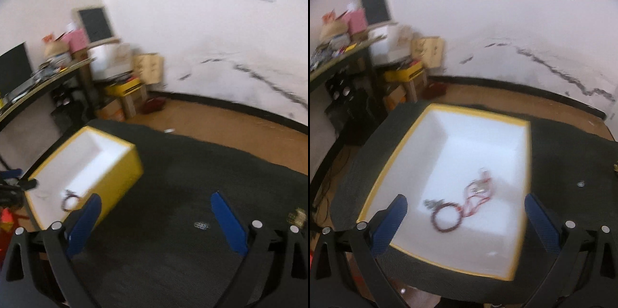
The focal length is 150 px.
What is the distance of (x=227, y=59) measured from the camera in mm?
1059

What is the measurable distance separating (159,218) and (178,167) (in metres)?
0.164

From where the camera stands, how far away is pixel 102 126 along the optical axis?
0.675 meters

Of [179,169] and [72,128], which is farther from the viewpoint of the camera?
[72,128]

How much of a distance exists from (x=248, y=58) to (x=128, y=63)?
4.084 feet

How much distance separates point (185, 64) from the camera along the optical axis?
51.96 inches

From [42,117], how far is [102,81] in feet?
2.292

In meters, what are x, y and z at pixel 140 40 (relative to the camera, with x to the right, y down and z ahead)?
(-0.163, -1.295, 1.335)

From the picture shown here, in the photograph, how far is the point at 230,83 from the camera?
1.207m

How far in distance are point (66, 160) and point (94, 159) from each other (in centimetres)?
10.5

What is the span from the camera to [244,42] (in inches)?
33.33

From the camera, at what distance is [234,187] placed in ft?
1.141

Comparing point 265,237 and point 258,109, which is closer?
point 265,237

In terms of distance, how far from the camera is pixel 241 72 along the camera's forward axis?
1.072 meters

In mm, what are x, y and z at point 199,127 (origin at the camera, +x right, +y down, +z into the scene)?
(411, -241, 1274)

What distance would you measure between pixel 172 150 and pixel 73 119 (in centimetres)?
100.0

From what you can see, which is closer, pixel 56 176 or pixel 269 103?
pixel 56 176

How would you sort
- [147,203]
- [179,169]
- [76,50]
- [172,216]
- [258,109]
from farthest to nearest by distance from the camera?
[258,109] > [76,50] > [179,169] > [147,203] > [172,216]

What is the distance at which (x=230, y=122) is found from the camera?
125.3 cm

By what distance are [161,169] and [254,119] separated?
1361mm

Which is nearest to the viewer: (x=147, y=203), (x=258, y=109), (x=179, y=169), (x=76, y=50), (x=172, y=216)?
(x=172, y=216)

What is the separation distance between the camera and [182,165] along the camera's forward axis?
0.434 metres

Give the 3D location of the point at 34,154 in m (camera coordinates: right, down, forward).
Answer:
(-1.218, 0.007, 1.143)
